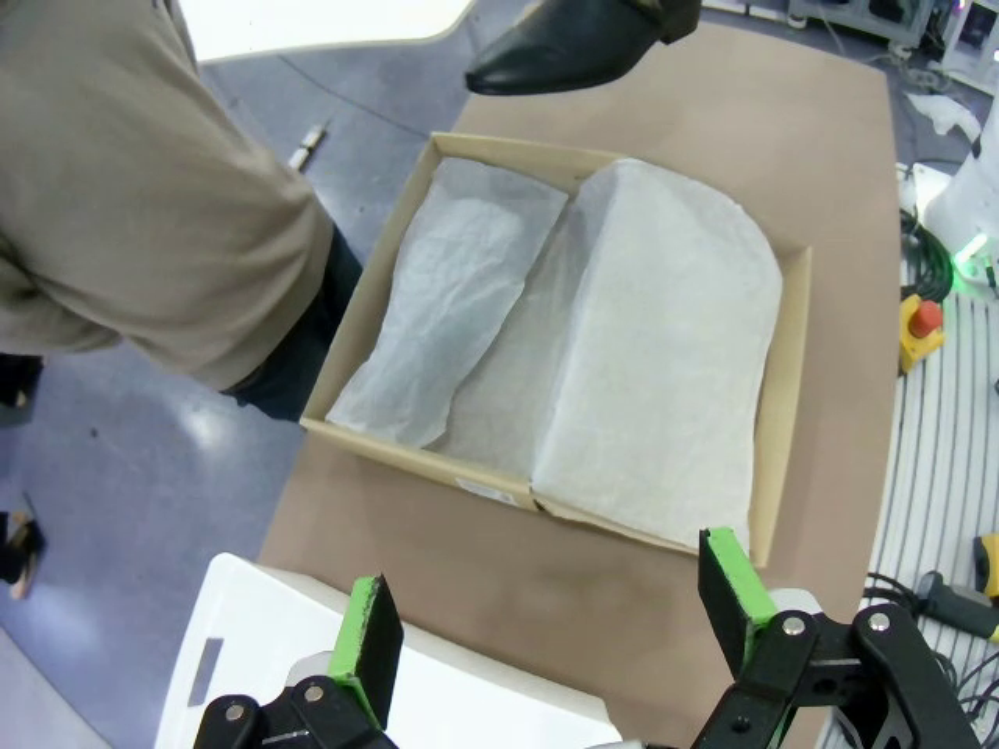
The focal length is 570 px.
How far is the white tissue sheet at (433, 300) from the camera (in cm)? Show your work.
True size ≈ 11.3 cm
Edge pixels: (394, 281), (496, 331)
Size in the image = √((496 − 394)² + (331 − 281)²) = 114 px
Depth = focal length × true size / size in the image = 570 × 11.3 / 114 = 56.5 cm
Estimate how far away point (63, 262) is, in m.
0.413
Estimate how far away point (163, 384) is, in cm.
182.7
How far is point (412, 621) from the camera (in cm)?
50.8
